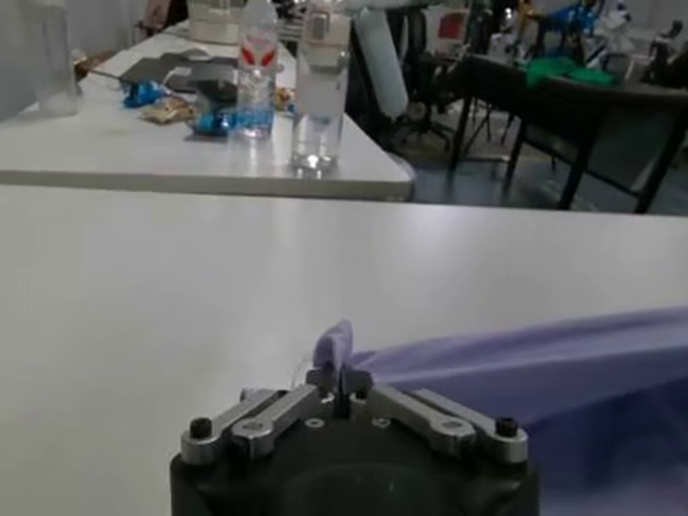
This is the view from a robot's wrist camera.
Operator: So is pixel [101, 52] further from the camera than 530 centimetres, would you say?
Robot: No.
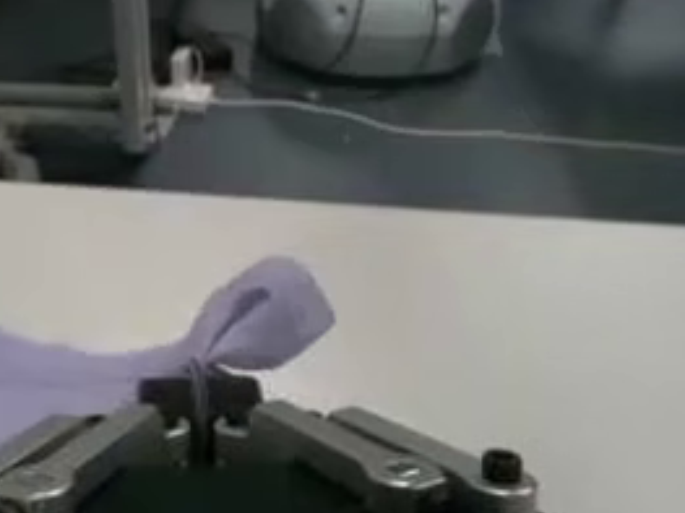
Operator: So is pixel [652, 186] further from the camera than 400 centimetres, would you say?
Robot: No.
